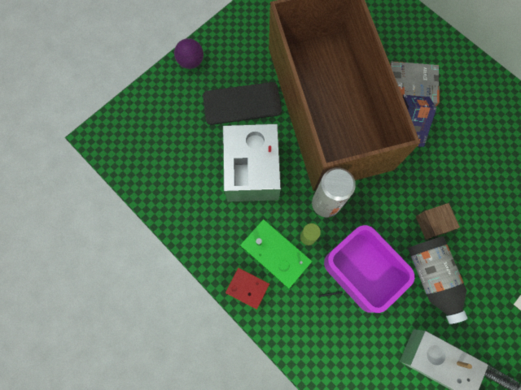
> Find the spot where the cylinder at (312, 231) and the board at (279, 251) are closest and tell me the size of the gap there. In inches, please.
0.6in
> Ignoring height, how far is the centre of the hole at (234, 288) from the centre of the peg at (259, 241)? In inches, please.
3.6in
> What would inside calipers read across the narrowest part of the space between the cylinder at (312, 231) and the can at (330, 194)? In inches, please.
1.2in
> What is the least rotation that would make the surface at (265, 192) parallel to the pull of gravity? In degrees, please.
2 degrees
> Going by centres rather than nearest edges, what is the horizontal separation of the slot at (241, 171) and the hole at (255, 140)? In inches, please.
2.4in
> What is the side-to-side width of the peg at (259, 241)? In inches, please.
0.4in
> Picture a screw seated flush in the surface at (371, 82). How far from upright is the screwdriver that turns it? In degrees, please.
90 degrees
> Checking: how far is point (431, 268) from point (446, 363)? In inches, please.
5.8in
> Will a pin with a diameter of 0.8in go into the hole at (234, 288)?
no
